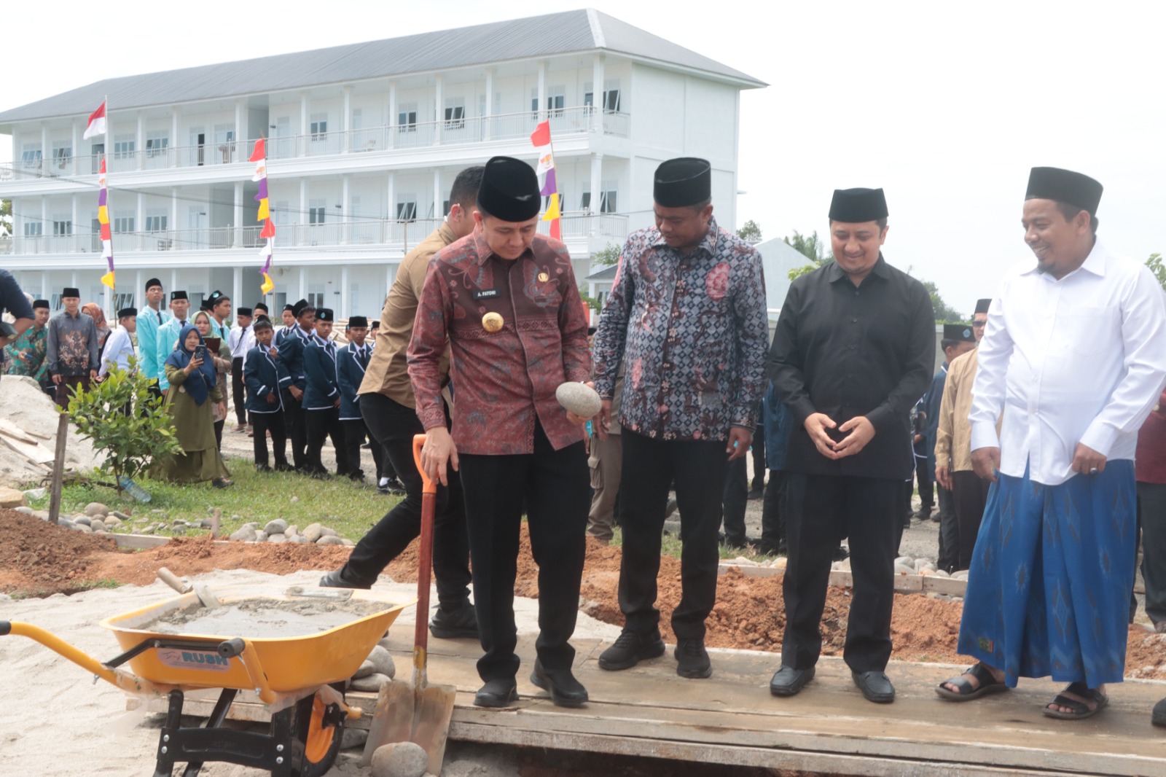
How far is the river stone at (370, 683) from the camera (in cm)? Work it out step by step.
Endpoints: (351, 689), (390, 678)
Real size ≈ 15.9 cm
Size in pixels = √((390 - 351)² + (689 - 678)²) = 41 px
Focal length ≈ 1080 px
Distance from the camera = focal length · real size / size in pixels = 1080 · 15.9 / 41 = 418.8 cm
